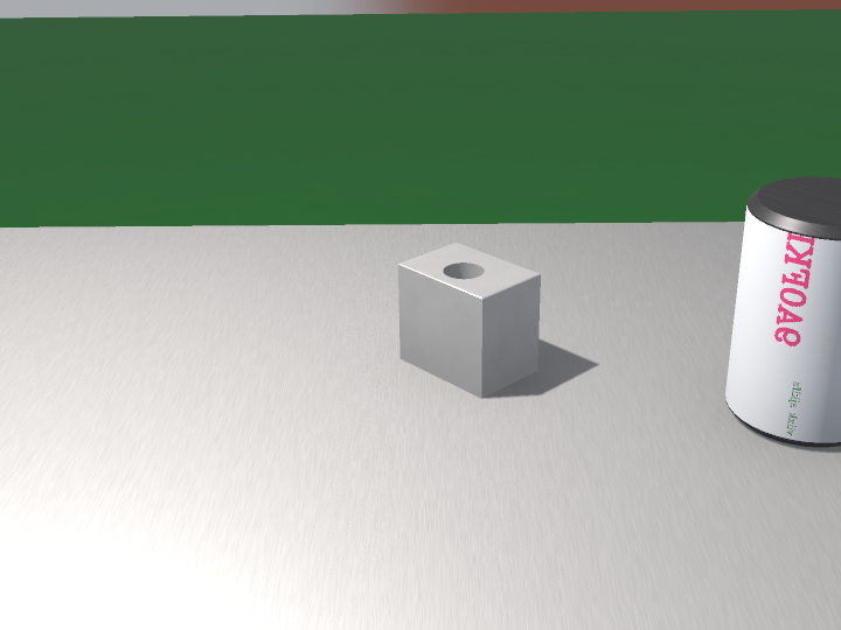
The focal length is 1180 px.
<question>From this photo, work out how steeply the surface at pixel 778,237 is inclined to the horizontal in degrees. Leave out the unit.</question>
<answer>90</answer>
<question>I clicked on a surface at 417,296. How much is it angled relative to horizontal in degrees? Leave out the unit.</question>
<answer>90</answer>
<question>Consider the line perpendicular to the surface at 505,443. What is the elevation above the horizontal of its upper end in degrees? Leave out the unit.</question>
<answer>90</answer>
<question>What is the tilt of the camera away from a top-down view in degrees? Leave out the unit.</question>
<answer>64</answer>
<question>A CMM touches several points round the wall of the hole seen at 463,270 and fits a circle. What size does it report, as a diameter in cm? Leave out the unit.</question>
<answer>2</answer>
